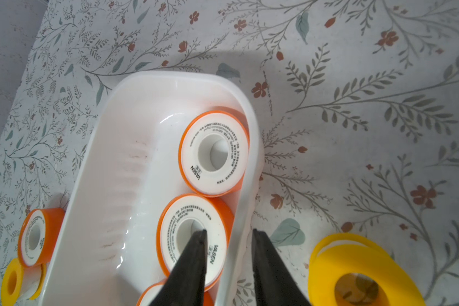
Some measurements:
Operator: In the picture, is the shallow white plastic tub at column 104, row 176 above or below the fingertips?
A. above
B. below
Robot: A
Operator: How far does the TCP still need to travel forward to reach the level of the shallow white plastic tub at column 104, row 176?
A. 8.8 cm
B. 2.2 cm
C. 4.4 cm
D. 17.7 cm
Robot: A
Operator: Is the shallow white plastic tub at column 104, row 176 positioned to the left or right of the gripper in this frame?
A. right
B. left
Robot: B
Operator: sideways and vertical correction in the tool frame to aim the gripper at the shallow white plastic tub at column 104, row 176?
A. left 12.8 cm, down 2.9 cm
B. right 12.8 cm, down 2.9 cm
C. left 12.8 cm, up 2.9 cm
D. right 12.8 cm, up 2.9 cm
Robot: A
